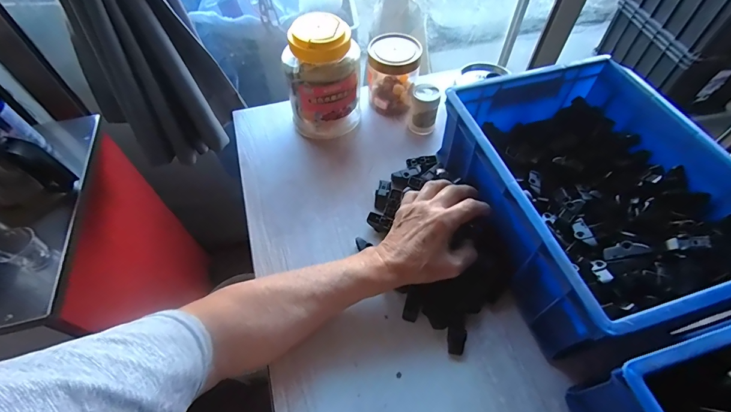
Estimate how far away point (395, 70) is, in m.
0.569
